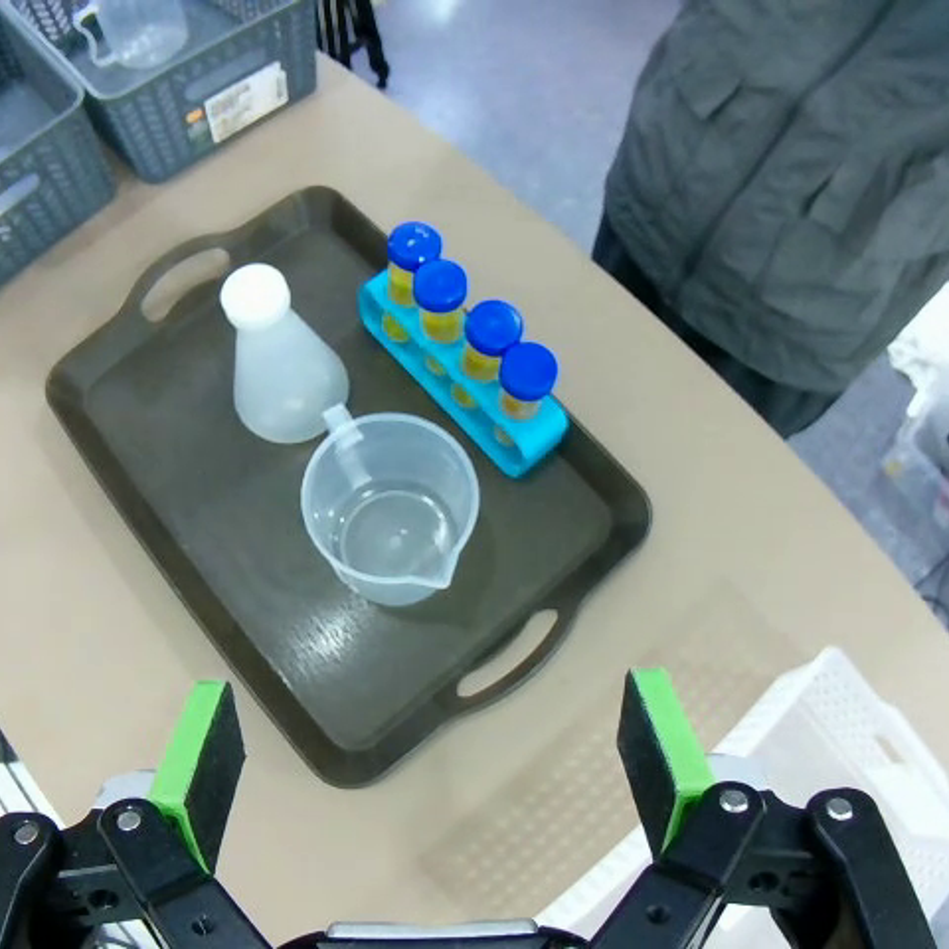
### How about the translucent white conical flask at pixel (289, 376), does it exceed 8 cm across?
no

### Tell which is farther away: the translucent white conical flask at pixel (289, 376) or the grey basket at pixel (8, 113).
grey basket

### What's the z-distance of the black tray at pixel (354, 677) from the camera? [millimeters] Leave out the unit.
462

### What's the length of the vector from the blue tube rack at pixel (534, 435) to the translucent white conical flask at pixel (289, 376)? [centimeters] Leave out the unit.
16.1

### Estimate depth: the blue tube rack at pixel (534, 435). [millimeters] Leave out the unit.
456

